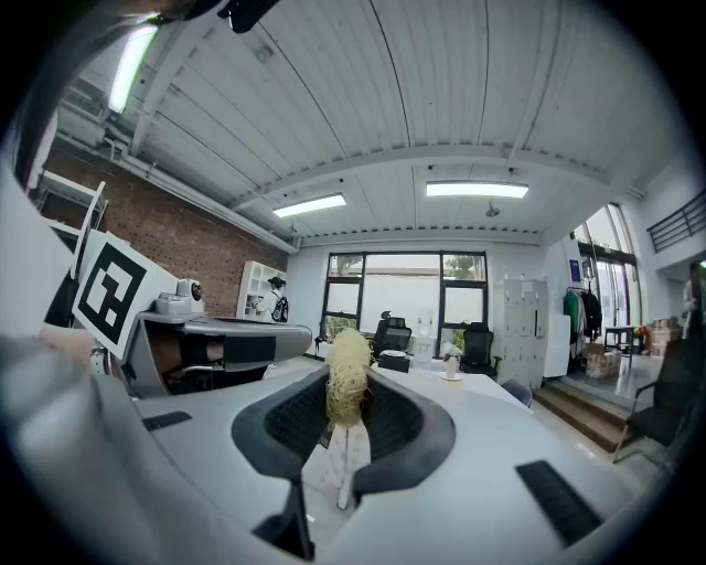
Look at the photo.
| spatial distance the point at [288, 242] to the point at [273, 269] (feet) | 3.0 |
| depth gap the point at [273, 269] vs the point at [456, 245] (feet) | 1.9 |
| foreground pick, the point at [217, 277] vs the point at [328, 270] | point at [217, 277] |
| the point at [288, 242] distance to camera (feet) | 12.9 |
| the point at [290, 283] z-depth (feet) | 13.1 |
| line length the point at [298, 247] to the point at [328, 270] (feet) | 3.0 |
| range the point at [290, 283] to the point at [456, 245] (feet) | 12.4 |
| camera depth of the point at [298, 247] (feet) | 12.8 |
